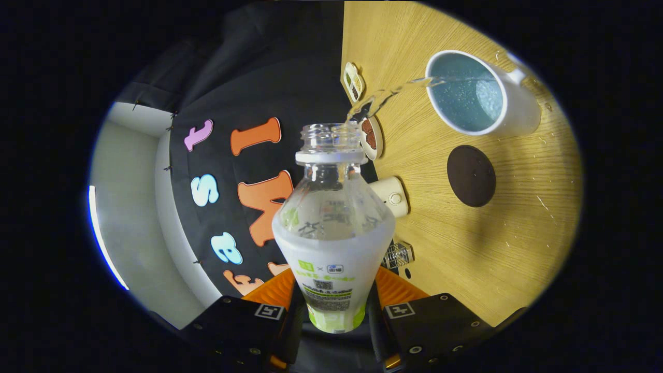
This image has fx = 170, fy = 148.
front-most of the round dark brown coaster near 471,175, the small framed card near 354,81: The round dark brown coaster
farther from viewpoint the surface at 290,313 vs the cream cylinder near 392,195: The cream cylinder near 392,195
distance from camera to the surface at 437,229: 309 millimeters
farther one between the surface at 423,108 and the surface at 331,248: The surface at 423,108
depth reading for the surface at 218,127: 738 millimeters
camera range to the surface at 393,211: 418 millimeters
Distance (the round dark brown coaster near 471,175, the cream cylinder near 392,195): 232 millimeters
